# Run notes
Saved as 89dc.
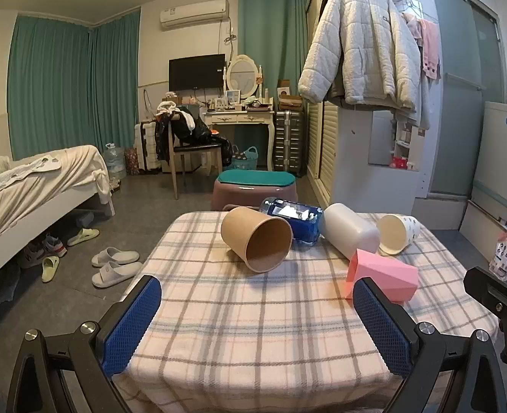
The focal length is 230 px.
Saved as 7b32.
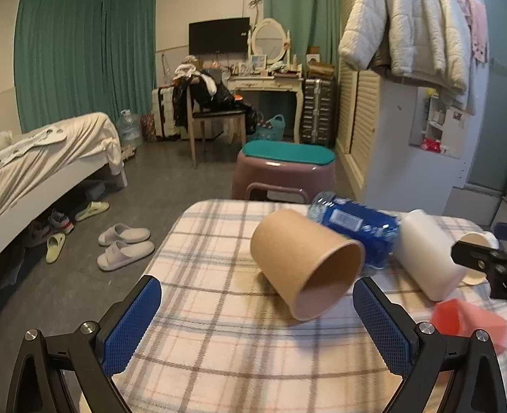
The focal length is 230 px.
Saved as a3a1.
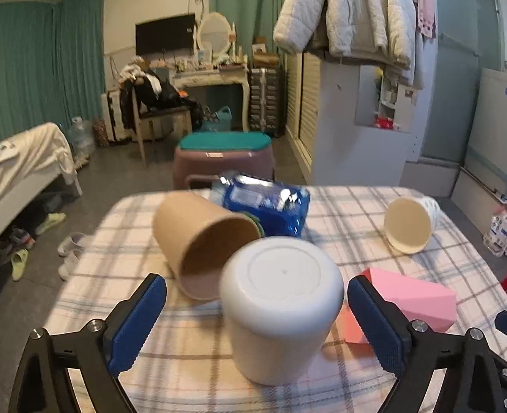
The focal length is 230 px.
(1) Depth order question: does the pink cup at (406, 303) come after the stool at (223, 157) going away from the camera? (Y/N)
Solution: N
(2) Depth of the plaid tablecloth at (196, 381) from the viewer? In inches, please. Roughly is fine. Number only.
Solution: 6
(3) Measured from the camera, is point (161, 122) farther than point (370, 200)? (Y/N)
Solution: Y
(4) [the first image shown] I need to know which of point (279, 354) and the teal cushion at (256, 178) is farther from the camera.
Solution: teal cushion at (256, 178)
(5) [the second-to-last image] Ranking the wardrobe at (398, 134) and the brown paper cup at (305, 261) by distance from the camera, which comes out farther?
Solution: wardrobe
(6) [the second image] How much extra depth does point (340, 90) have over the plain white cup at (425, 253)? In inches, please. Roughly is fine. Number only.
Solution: 72
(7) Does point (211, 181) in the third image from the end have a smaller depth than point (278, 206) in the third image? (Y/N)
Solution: N
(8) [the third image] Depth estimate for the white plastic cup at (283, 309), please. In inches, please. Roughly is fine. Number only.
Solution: 4
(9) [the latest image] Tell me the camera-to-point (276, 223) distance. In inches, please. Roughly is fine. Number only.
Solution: 10
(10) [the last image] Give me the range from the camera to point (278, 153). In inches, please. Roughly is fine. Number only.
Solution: 78
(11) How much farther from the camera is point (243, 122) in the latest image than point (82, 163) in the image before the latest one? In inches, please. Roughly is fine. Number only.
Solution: 43
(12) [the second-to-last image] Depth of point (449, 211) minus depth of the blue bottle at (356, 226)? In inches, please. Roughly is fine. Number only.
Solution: 35
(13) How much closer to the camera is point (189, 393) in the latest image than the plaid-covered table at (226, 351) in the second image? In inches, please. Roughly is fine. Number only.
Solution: 2
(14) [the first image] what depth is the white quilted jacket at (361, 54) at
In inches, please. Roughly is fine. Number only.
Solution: 33
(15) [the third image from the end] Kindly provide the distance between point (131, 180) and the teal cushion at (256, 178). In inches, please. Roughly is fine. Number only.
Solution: 85
